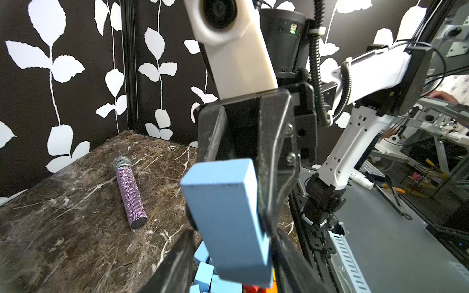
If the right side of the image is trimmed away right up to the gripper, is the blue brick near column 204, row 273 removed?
no
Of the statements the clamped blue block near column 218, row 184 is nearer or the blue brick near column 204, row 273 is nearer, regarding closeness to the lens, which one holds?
the clamped blue block is nearer
